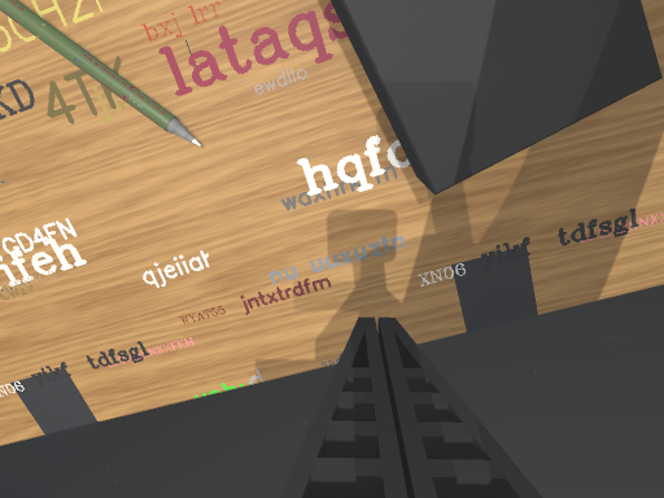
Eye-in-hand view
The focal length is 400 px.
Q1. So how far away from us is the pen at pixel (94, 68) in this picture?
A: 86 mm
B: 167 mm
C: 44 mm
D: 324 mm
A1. B

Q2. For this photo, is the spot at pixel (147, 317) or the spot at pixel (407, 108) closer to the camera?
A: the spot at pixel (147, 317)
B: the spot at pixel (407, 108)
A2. B

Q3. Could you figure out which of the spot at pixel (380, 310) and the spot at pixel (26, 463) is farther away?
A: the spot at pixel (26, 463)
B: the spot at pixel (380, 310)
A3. A

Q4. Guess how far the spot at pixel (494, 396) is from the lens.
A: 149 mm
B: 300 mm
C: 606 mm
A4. C

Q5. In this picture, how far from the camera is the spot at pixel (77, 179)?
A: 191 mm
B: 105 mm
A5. A

